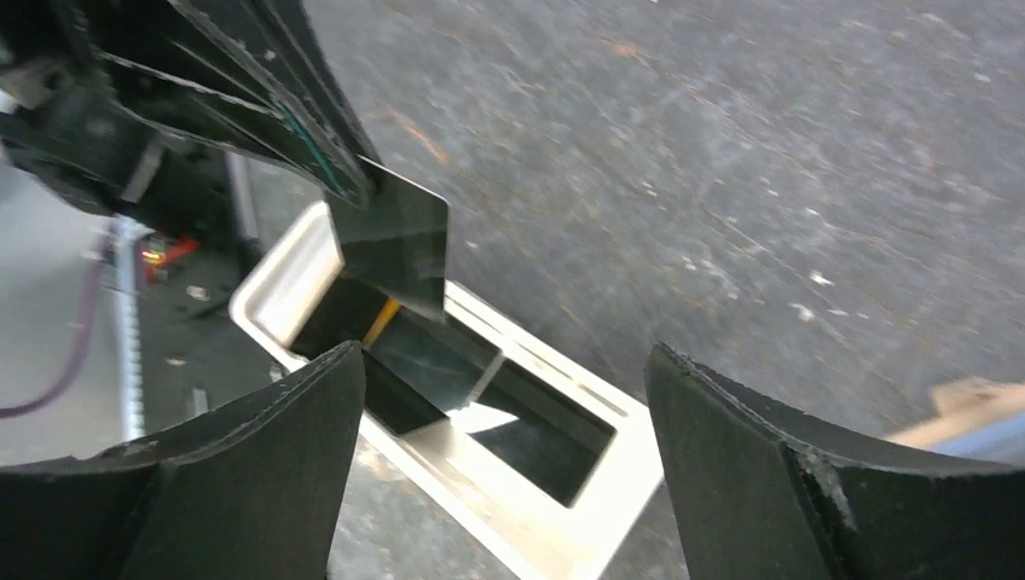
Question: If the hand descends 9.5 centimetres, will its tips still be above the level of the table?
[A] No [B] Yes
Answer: B

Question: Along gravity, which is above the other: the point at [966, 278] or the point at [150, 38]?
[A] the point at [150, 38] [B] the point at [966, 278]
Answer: A

